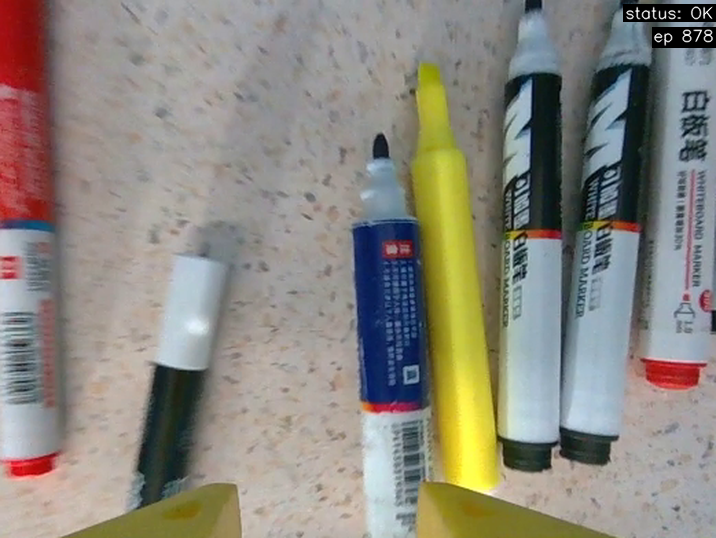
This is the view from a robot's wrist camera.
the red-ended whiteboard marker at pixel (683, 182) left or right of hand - right
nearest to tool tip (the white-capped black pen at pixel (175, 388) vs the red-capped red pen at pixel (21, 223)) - the white-capped black pen
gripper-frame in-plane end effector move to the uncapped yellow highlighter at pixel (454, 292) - 3.4 cm right, 1.3 cm up
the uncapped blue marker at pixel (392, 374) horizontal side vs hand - right
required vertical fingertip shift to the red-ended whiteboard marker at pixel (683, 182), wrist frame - 4.0 cm up
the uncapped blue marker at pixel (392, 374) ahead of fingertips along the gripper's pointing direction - 5.1 cm
